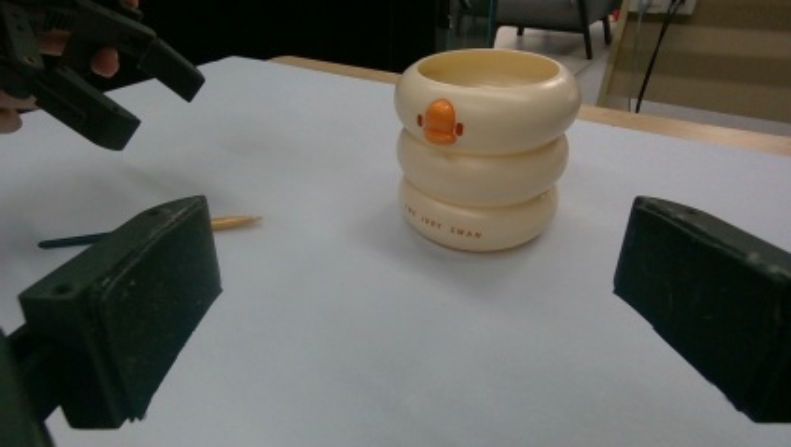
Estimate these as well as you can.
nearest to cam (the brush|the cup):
the brush
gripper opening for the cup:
9.6 centimeters
